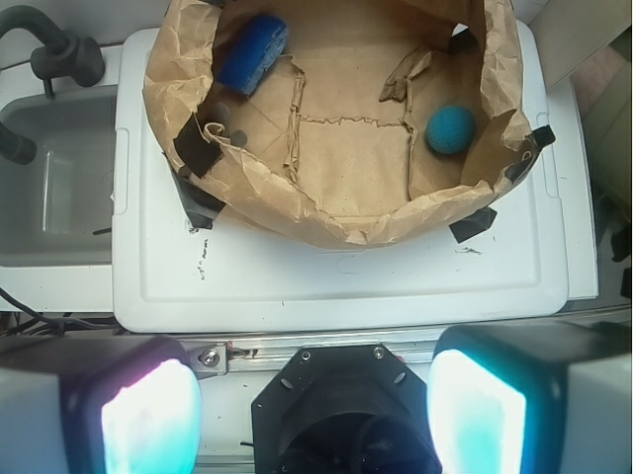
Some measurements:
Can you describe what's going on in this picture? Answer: An open brown paper bag with a blue block-like object and a round blue ball inside sits on a white plastic surface, held with pieces of black tape. A grey sink with a dark faucet is on the left. The gripper's two glowing fingers and its dark mount show along the bottom edge.
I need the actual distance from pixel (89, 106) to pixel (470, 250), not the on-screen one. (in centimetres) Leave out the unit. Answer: 40.2
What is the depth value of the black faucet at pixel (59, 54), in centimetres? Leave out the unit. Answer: 27.6
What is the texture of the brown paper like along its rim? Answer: The brown paper looks crumpled and wrinkled along its rim.
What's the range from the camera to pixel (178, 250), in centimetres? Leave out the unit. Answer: 29.9
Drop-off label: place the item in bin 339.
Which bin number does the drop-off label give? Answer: The label gives bin 339.
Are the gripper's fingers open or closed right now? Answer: The gripper is open, with a wide gap between its two fingers.
